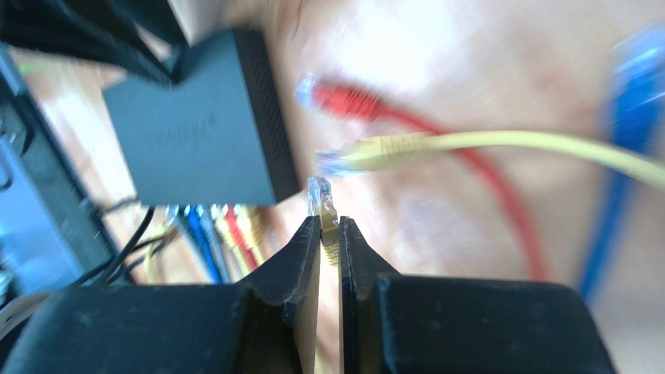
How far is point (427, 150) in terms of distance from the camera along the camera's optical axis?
15.4 cm

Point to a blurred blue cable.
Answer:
(624,109)

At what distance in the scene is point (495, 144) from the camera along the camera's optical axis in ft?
0.457

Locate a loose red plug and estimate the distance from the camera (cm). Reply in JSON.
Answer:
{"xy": [343, 97], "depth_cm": 16.9}

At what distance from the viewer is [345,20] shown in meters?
0.162

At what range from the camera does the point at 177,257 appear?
1.077 feet

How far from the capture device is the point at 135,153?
0.851 feet

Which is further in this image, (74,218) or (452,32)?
(74,218)

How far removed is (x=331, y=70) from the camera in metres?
0.174

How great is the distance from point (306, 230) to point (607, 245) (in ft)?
0.388

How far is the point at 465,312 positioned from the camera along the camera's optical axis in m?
0.032

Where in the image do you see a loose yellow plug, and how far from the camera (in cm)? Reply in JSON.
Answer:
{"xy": [374, 151], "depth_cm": 16.4}

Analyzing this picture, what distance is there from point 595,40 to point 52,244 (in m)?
0.687

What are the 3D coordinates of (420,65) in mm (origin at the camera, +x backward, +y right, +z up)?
(-149, 41, 54)

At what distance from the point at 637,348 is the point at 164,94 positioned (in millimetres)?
277

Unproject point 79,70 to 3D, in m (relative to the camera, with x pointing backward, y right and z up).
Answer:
(-0.324, -0.244, 0.113)

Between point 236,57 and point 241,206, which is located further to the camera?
point 241,206

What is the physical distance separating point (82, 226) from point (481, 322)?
530 mm

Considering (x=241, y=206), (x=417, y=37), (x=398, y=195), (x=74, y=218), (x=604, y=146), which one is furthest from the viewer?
(x=74, y=218)

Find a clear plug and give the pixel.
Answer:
(321, 195)

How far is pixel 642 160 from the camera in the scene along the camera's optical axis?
0.117 metres
